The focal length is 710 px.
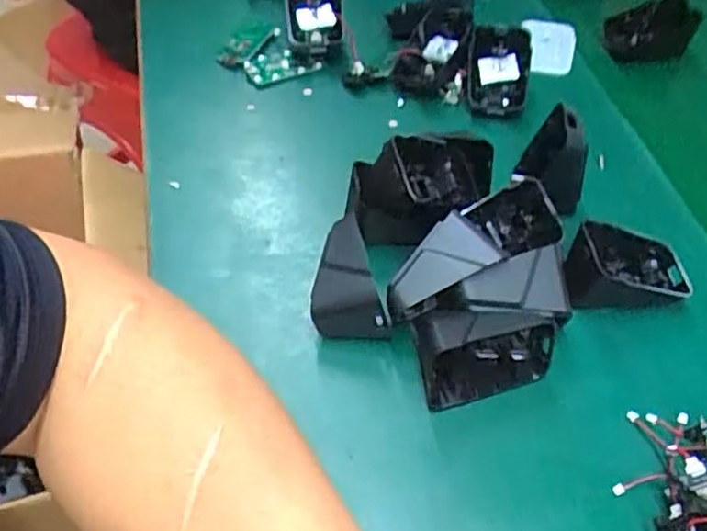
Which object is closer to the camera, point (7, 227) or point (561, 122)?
point (7, 227)

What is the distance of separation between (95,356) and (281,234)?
17.7 cm

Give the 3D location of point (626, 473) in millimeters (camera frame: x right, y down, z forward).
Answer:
(135, 103, 348)

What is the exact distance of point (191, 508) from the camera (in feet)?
0.879

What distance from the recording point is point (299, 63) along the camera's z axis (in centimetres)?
53.9

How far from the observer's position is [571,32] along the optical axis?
58.1 centimetres

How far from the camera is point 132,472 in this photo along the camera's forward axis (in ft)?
0.893

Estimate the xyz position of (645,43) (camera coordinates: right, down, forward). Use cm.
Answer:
(23.2, -17.7, 56.2)

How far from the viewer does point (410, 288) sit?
0.370 m

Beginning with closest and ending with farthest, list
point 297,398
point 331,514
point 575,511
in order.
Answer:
point 331,514 → point 575,511 → point 297,398

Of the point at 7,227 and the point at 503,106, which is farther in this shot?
the point at 503,106

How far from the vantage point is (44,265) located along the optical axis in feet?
0.950

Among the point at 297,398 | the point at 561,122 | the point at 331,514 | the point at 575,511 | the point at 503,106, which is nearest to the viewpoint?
the point at 331,514

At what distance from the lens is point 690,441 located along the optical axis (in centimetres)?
34.5

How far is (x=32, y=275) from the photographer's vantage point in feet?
0.938

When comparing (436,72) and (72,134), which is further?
(72,134)

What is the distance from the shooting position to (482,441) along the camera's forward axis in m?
0.360

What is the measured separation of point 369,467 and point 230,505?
0.325 ft

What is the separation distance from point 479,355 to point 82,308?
20.8 centimetres

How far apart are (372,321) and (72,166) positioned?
405 millimetres

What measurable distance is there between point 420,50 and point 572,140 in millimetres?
177

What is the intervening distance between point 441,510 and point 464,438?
1.55 inches

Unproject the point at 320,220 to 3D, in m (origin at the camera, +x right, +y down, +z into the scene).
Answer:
(-0.020, -0.028, 0.441)
